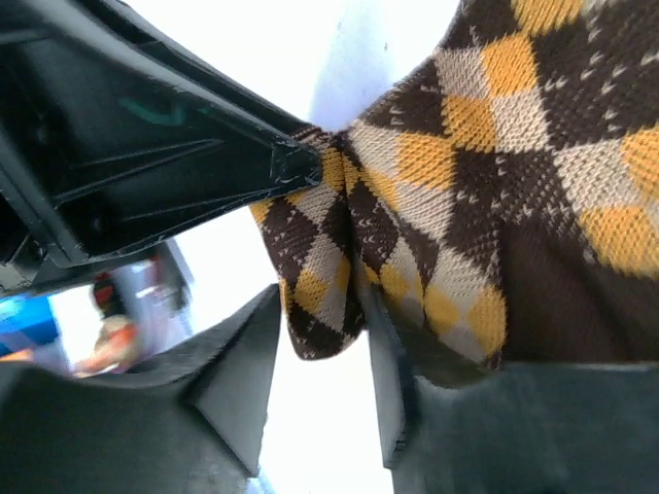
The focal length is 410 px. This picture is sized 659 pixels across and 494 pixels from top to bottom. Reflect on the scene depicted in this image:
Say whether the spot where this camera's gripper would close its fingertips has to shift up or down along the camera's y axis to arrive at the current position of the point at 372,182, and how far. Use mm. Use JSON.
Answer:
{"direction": "up", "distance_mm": 38}

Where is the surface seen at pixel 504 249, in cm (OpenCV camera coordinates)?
(3.9, 0.1, 9.4)

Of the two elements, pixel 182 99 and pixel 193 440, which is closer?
pixel 193 440

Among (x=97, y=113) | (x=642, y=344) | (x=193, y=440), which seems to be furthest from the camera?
(x=97, y=113)

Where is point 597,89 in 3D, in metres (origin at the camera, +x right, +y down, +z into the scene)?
(0.049, -0.029, 0.075)

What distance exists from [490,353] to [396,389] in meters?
0.037

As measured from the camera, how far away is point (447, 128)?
99 mm

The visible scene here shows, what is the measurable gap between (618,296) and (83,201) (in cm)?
14.1

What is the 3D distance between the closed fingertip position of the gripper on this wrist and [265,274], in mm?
104

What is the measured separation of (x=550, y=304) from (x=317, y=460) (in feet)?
0.700

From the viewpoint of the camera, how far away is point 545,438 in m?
0.031

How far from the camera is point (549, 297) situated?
0.087m

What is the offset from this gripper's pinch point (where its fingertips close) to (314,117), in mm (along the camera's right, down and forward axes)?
(-4, -70, 15)

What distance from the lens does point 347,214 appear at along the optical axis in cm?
14.2

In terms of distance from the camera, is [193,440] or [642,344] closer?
[193,440]

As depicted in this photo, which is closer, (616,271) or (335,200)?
(616,271)

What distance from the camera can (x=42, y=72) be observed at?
0.100 meters

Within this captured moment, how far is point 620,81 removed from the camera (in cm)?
7.2

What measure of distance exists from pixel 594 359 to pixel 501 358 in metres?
0.020

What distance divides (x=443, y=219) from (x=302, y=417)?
197 mm

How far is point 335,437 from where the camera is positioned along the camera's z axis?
0.223m

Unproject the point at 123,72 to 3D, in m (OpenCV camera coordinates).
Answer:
(-0.054, -0.043, 0.101)

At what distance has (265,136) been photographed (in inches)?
4.91

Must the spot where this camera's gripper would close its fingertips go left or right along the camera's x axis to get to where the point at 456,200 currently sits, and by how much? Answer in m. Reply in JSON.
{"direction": "right", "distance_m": 0.035}

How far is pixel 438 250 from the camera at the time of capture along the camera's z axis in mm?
106

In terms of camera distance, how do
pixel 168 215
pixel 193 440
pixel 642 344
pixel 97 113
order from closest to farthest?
pixel 193 440
pixel 642 344
pixel 97 113
pixel 168 215

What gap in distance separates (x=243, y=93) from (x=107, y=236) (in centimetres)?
6.5
